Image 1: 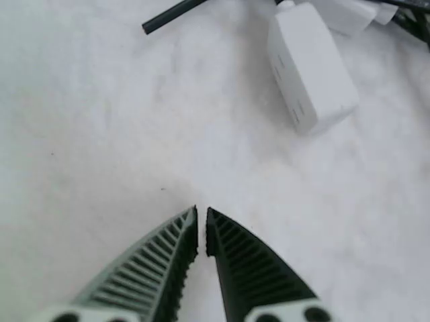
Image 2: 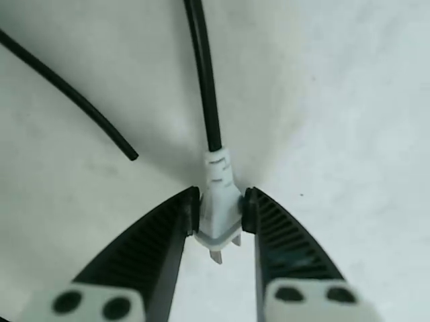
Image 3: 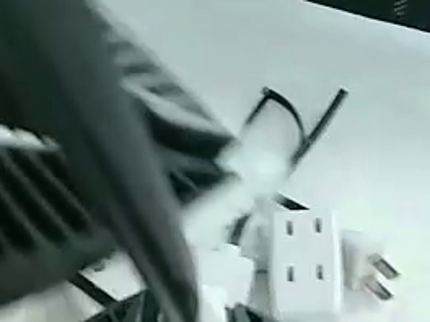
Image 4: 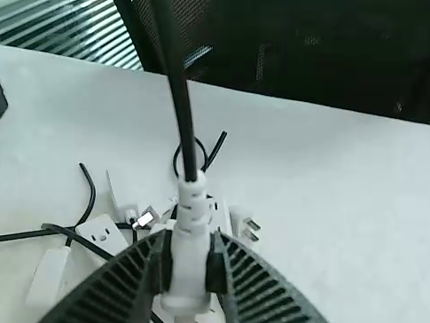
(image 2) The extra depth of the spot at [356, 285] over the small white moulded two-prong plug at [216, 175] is 4.4 centimetres.
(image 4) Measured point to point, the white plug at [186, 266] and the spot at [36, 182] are 33.7 centimetres apart.
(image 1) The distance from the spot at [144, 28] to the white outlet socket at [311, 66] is 8.0 centimetres.
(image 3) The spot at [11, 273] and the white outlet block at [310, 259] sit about 27.5 centimetres from each other.
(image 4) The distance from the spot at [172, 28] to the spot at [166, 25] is 0.2 centimetres.
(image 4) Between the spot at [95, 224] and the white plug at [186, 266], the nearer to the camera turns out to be the white plug at [186, 266].
